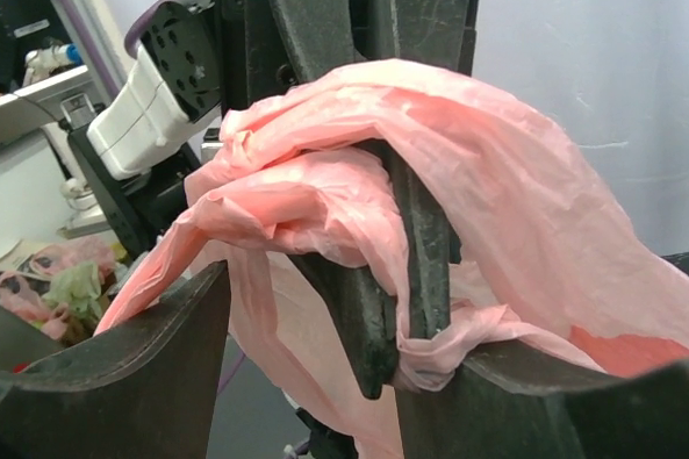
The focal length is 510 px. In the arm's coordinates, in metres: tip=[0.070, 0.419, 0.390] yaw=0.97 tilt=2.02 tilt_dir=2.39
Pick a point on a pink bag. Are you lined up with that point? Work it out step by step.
Pink bag: pixel (561, 285)
Where the gripper would land if lowered straight down: (304, 270)
Offset right in the image ≈ 0.051 m
Offset up in the image ≈ -0.056 m
Image right, in the arm's axes = (cos(yaw), sin(yaw)) = (cos(0.97), sin(0.97)) = (0.565, 0.825)
Image up, in the arm's axes = (-sin(yaw), cos(yaw)) = (-0.825, 0.565)
Move = offset right · image right + offset up · image up = 0.051 · (0.565, 0.825) + (-0.056) · (-0.825, 0.565) = (0.075, 0.010) m
New position = tip + move = (0.070, 0.419) + (0.075, 0.010) = (0.145, 0.429) m
Length of the move = √(0.075² + 0.010²) = 0.076 m
Lined up (within 0.02 m)? 0.076 ≥ 0.02, so no
